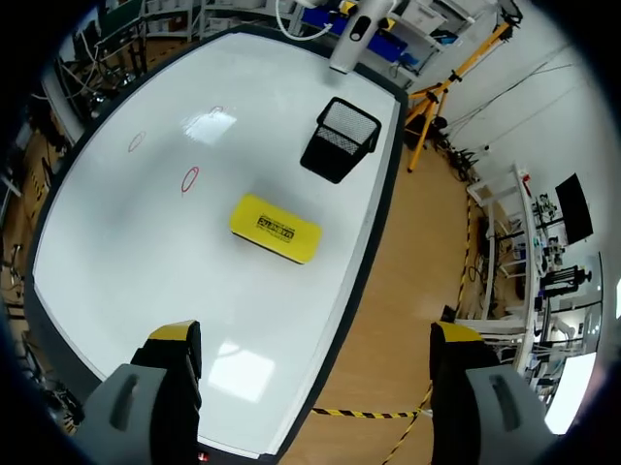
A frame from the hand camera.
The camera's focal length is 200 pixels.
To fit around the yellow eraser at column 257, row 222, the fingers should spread 5.2 cm.
